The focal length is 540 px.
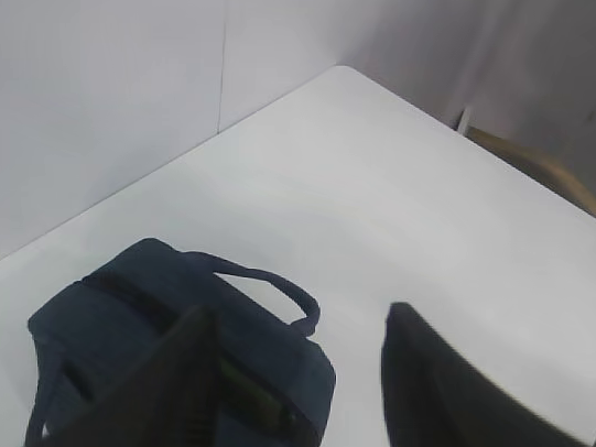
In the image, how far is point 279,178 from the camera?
0.737 meters

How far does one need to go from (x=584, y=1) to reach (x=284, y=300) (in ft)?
4.202

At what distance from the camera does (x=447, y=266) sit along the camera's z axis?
2.263ft

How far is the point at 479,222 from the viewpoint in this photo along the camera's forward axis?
748 millimetres

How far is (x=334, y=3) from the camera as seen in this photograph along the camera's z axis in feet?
2.549

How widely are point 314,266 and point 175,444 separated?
574 mm

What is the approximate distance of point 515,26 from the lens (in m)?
1.557

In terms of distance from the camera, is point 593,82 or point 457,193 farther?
point 593,82

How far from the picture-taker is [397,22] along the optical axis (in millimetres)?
1007

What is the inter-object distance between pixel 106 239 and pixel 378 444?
36.8 cm

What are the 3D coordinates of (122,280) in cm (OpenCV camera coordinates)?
(-12.5, 4.0, 39.0)

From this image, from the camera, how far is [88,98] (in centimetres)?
52.5

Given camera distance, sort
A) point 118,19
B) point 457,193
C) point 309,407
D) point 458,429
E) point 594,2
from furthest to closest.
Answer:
1. point 594,2
2. point 457,193
3. point 118,19
4. point 309,407
5. point 458,429

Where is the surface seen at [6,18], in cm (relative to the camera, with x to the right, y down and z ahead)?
(-22.1, -15.6, 40.6)

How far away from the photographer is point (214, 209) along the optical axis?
68.4 cm

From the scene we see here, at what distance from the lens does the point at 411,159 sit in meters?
0.808

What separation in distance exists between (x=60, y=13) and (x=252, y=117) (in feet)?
1.270

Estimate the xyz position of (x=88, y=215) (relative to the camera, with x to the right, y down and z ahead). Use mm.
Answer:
(-249, -10, 645)

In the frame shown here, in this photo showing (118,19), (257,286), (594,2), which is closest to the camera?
(118,19)

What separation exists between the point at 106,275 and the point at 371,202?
1.383ft

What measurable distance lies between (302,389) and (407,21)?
2.817 feet

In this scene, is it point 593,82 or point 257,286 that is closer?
point 257,286

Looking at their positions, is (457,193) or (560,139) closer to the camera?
(457,193)
